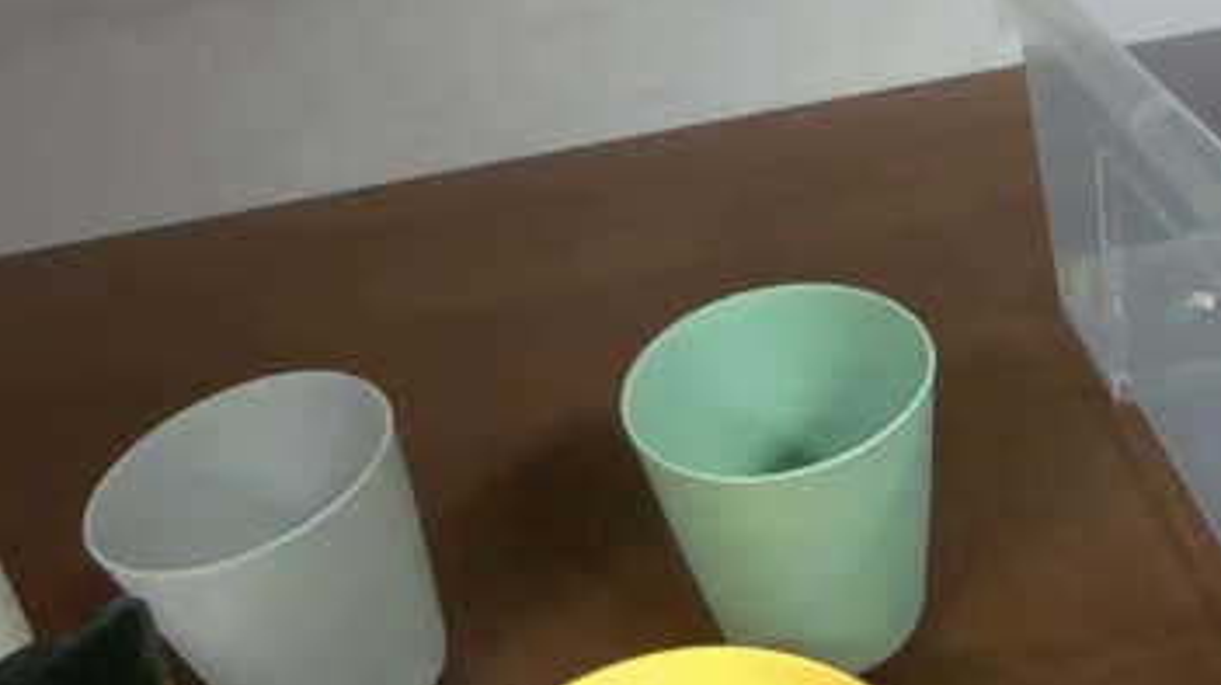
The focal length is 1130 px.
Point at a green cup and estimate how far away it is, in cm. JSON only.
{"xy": [777, 405], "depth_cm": 32.5}
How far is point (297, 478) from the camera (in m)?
0.327
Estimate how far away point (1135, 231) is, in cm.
30.6
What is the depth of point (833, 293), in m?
0.307
